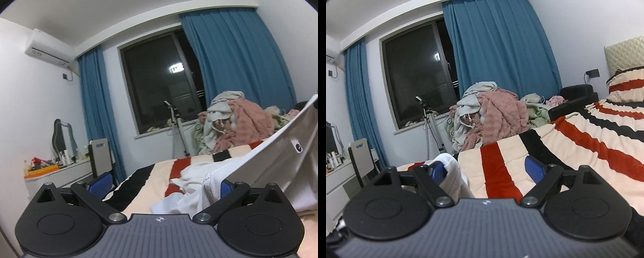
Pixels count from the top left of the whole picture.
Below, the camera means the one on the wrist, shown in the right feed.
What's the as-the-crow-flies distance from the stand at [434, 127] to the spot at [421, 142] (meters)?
About 0.464 m.

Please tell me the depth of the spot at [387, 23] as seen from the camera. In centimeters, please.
About 139.7 cm.

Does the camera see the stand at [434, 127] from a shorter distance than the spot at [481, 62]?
Yes.

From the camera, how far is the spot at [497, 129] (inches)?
About 47.2 in.

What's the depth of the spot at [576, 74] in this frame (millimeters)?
About 1556 mm.

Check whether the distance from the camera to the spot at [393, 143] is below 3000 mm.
Yes.

